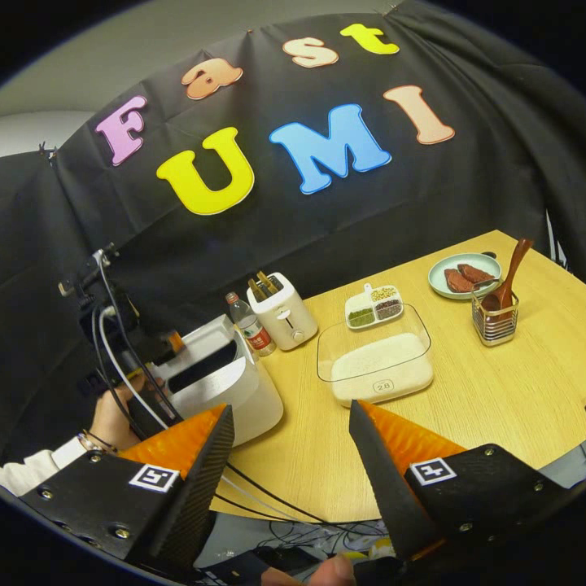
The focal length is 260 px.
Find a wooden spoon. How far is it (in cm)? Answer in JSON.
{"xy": [496, 299], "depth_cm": 35.9}
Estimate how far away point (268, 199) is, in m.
0.816
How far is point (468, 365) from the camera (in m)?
0.380
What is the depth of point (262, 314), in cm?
65.4
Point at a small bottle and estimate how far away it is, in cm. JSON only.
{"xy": [242, 318], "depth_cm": 68.2}
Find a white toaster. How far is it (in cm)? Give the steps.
Location: (282, 314)
Edges: (262, 324), (301, 299)
Apparent size = sqrt((301 - 262)**2 + (324 - 299)**2) = 46 px
True size ~ 12.4 cm
Depth = focal length * true size / apparent size = 260 * 12.4 / 46 = 70.1 cm
